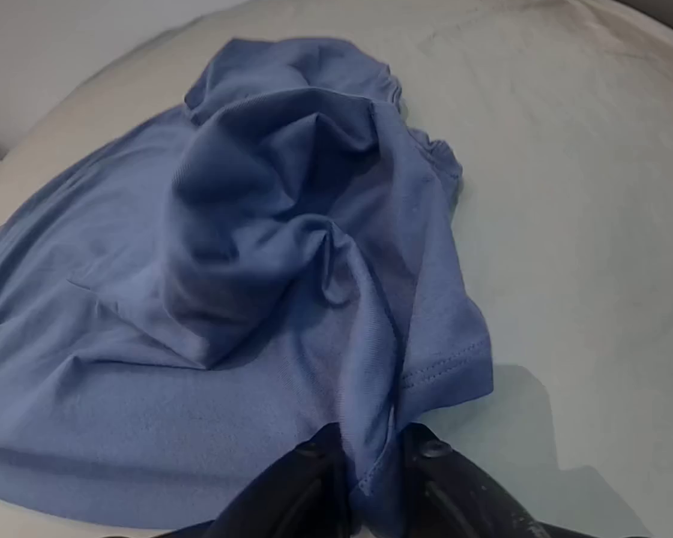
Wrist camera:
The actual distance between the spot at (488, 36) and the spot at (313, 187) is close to 0.285 metres.
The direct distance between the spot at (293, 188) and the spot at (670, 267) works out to 0.192 metres.
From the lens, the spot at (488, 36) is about 0.285 metres away.
